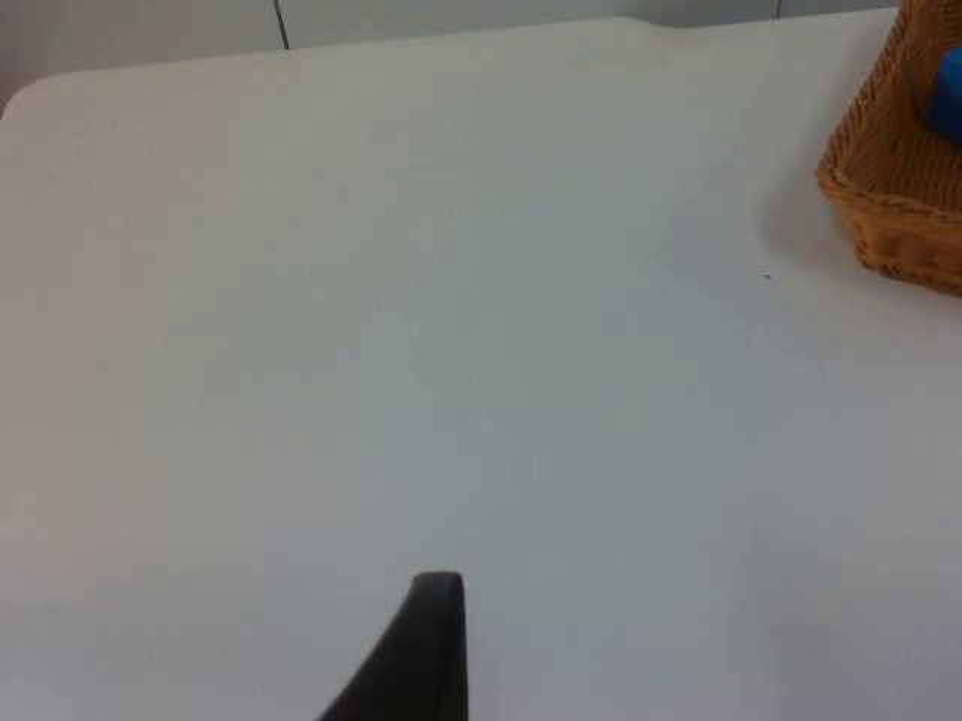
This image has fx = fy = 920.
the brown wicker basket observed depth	58.1 centimetres
